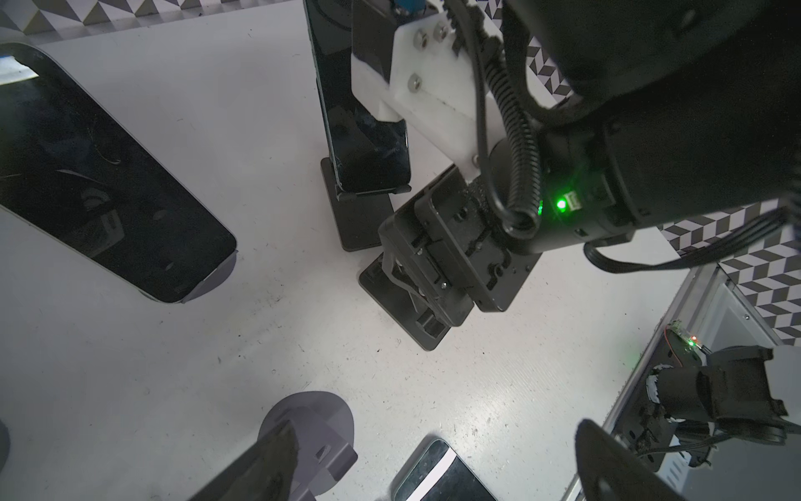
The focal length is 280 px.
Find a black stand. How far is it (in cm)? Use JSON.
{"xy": [376, 282], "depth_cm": 32.0}
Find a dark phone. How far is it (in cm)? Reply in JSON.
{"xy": [368, 145], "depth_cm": 26.5}
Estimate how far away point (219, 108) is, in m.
0.331
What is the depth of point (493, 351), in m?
0.344
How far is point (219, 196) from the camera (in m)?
0.300
